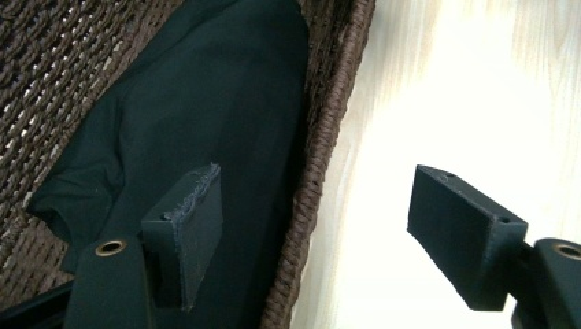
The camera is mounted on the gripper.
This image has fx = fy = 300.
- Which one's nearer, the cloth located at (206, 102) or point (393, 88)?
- the cloth located at (206, 102)
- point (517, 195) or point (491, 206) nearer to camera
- point (491, 206)
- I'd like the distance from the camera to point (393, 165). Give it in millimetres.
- 258 mm
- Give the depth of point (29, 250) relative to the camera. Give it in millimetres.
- 265 mm
